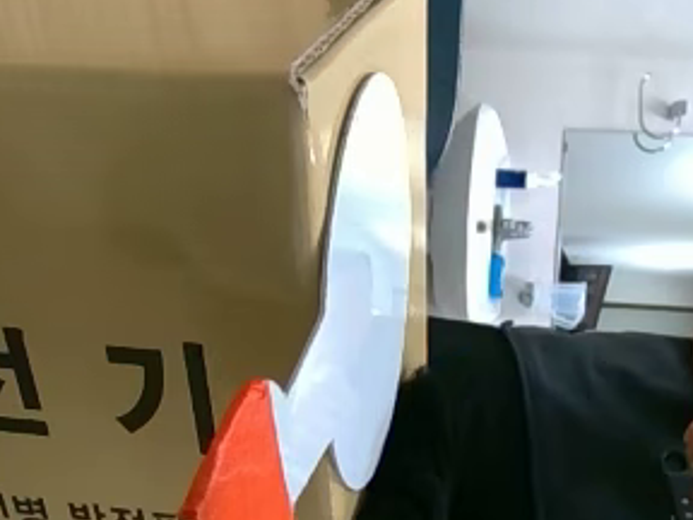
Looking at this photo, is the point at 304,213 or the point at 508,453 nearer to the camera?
the point at 304,213

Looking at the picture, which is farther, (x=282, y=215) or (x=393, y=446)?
(x=393, y=446)

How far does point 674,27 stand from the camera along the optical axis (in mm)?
2478

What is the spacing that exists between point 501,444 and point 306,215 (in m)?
1.013

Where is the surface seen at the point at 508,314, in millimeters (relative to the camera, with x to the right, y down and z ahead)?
(467, 156, 2677)

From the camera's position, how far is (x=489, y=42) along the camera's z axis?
8.956ft

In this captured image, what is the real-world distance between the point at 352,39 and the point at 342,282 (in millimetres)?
34

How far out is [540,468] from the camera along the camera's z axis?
1056 mm

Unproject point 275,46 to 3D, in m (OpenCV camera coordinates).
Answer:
(-0.009, -0.026, 0.123)

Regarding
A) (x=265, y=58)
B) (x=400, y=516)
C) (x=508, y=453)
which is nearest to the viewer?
(x=265, y=58)

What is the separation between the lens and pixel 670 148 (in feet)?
8.844

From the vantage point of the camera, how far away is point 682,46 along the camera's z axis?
2.592 m

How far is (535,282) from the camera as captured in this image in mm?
2668

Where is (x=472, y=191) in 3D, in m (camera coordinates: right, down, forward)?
(0.321, -0.170, 2.390)

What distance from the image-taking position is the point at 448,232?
7.877 feet

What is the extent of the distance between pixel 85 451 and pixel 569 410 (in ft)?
3.211

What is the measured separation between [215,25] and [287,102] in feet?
0.091

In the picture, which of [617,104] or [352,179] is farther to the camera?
[617,104]

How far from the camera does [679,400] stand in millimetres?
1066

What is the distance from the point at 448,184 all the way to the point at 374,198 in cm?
228.5

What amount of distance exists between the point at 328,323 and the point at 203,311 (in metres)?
0.017

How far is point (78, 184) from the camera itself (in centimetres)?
12.4

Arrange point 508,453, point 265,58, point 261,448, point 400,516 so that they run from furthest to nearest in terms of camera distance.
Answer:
point 508,453, point 400,516, point 265,58, point 261,448
